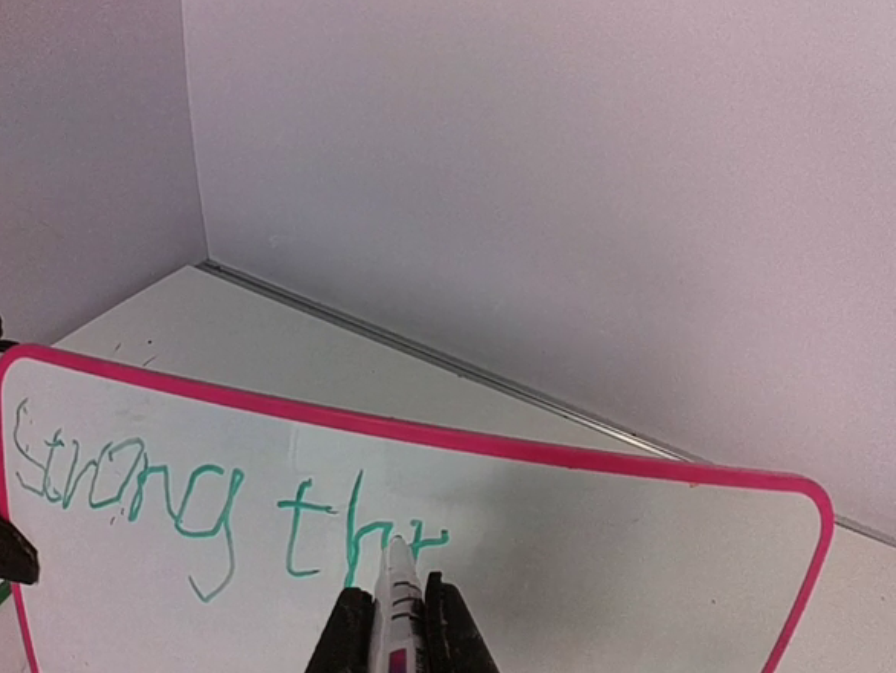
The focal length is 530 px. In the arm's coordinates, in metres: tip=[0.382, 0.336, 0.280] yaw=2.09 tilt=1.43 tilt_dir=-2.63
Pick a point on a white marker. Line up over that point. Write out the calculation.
White marker: at (404, 649)
Where the gripper would land: (407, 608)
Offset right in the picture ≈ -0.002 m
Offset up in the picture ≈ -0.016 m
Picture right, in the arm's axes = (cos(yaw), sin(yaw)) = (cos(2.09), sin(2.09)) = (-0.496, 0.868)
Picture up, in the arm's axes = (-sin(yaw), cos(yaw)) = (-0.868, -0.496)
Move = offset right × picture right + offset up × picture up = -0.002 × (-0.496, 0.868) + (-0.016) × (-0.868, -0.496) = (0.015, 0.006) m
Goal = tip + move = (0.382, 0.336) + (0.015, 0.006) = (0.397, 0.342) m
Length of the move = √(0.015² + 0.006²) = 0.016 m
Lined up before the move (within 0.02 m)? 0.016 < 0.02, so yes
